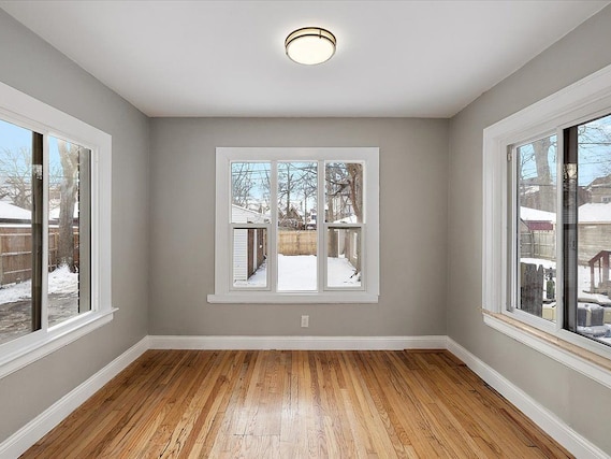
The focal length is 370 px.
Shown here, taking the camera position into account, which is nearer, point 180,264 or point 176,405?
point 176,405

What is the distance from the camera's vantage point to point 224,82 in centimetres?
300

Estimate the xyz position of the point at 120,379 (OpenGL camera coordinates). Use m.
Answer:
(-1.62, -1.31, -3.19)

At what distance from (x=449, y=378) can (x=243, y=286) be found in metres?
2.22

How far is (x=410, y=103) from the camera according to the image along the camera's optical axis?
355cm

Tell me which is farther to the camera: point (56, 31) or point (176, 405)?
point (176, 405)

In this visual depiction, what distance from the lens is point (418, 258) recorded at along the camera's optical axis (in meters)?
4.05

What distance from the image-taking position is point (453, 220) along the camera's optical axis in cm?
392

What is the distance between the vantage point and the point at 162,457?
2.14m

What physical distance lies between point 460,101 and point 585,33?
1.37 metres

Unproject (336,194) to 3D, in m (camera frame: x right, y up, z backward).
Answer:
(0.35, 0.39, -4.09)

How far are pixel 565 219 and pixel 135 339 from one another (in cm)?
386

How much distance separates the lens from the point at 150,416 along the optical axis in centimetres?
258

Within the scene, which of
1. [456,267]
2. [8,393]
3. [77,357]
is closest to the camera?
[8,393]

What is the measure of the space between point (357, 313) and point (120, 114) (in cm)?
308

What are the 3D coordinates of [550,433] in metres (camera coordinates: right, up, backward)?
(1.58, -1.32, -2.39)

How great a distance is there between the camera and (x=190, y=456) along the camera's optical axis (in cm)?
215

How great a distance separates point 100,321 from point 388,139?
10.8 ft

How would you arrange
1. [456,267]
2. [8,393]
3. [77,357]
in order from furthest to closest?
[456,267] > [77,357] > [8,393]

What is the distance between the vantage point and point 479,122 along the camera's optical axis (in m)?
3.36

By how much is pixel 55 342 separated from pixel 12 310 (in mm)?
374

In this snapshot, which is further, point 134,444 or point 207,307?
point 207,307

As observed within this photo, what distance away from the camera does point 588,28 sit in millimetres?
2094
